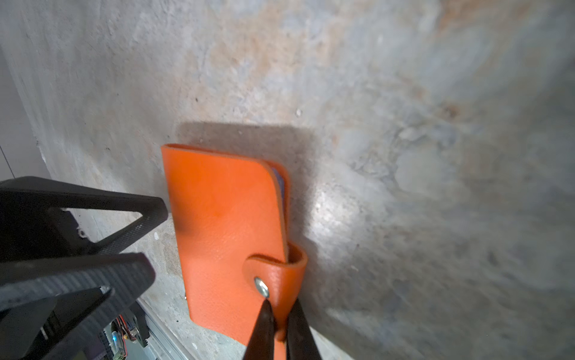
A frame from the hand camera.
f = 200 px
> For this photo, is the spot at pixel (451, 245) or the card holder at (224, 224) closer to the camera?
The spot at pixel (451, 245) is nearer the lens.
